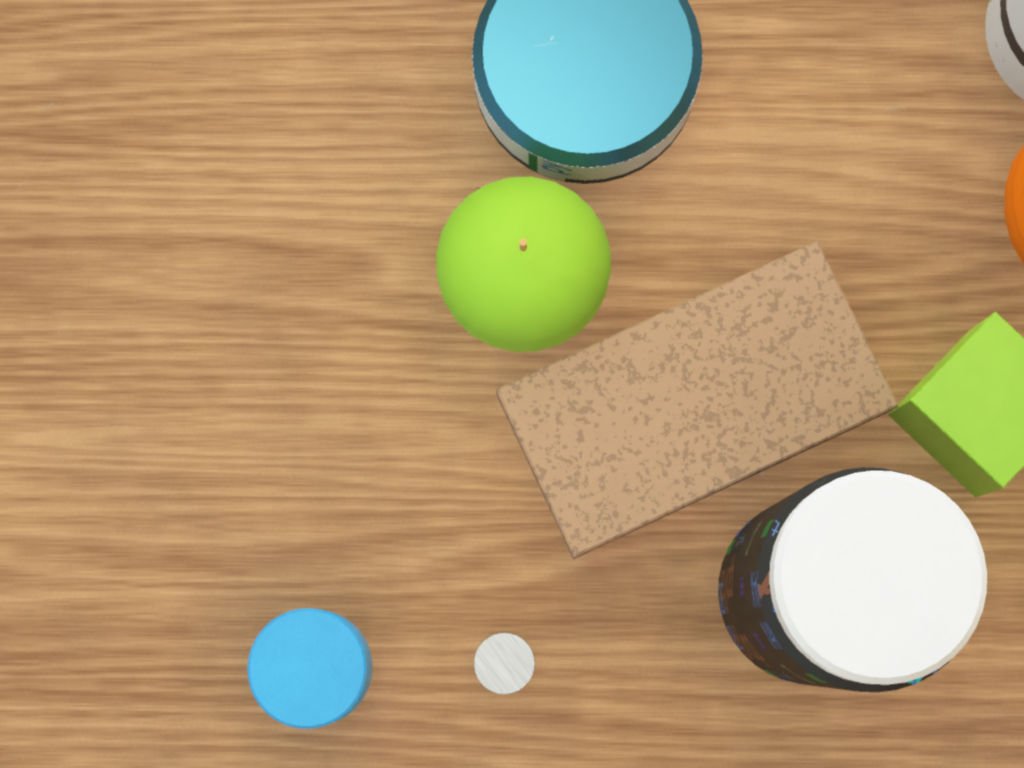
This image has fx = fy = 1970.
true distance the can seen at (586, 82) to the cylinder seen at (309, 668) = 0.234 m
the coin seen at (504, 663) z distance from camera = 0.726 m
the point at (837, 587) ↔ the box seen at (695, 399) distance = 0.154 m
